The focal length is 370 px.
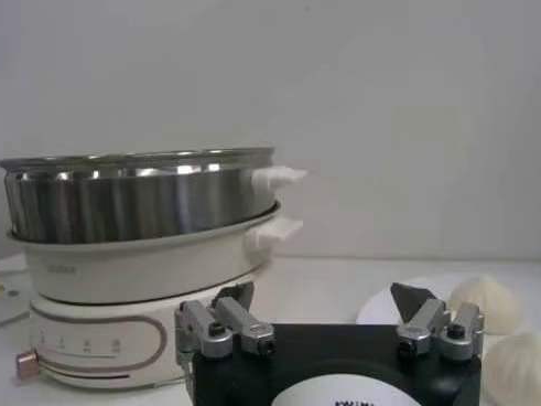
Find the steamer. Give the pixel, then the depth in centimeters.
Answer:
(137,196), 31.5 centimeters

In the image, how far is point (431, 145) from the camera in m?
0.61

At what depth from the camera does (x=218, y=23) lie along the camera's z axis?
68.7 centimetres

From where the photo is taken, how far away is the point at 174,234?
0.33 metres

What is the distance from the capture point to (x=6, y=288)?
2.125 ft

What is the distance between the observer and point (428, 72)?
1.935 feet

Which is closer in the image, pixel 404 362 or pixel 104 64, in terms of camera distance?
pixel 404 362

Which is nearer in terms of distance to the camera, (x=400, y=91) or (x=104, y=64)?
(x=400, y=91)

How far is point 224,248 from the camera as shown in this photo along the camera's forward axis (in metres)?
0.36

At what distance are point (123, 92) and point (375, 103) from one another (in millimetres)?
504

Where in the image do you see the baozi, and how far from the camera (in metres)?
(537, 365), 0.260 metres

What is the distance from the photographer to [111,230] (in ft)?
1.04

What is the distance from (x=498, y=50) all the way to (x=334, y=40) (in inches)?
10.59

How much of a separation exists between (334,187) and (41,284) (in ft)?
1.55

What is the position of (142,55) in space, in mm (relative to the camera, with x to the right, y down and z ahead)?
(-249, -289, 748)

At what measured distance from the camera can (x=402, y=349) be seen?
144 millimetres

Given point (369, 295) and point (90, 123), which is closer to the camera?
point (369, 295)

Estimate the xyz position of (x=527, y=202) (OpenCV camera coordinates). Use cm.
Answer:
(44.2, -0.1, 58.4)

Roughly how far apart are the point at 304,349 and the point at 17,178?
30.3 cm
